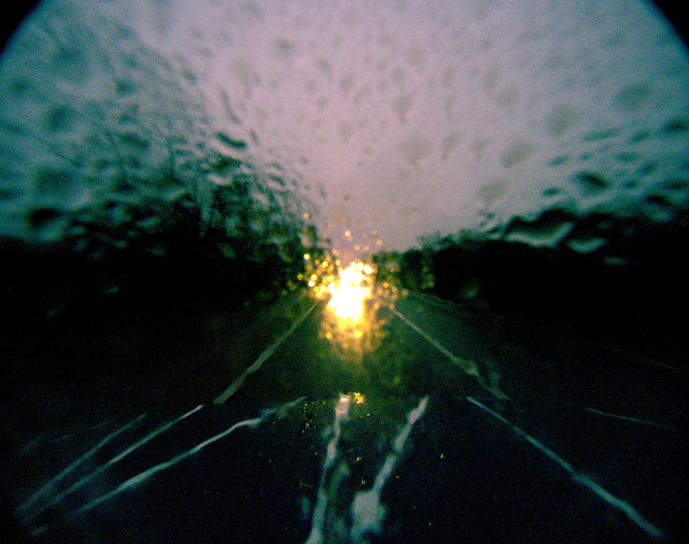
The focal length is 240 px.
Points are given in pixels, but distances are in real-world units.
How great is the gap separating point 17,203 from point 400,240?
52.5ft

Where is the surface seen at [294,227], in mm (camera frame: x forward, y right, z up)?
(60662, -12764, 11872)

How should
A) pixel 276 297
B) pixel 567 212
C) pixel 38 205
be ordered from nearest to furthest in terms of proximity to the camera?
pixel 38 205, pixel 276 297, pixel 567 212

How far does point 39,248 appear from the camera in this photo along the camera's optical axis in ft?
34.0

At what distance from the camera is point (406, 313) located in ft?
31.4

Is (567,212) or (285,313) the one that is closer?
(285,313)

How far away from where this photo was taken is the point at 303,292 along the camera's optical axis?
2419cm

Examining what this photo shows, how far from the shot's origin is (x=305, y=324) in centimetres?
802

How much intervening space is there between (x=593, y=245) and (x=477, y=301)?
7756mm

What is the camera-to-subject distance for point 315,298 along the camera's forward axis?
17.1 m

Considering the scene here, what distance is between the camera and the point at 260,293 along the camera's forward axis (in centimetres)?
1928

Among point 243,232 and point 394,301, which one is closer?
point 394,301

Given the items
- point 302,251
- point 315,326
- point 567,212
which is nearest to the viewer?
point 315,326

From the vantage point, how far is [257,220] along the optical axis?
43.5 m

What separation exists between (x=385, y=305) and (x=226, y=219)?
31.5 m

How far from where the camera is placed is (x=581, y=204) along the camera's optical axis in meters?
20.8

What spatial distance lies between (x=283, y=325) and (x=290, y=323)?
0.94 ft

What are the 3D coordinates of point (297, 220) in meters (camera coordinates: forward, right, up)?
(57.86, -11.52, 12.97)

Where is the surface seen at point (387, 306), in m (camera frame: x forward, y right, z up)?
(11.62, 2.02, -1.52)

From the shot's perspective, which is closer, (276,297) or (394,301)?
(394,301)

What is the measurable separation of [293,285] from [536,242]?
23259 millimetres

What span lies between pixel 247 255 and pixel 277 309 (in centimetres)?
3387

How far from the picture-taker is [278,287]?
2317cm
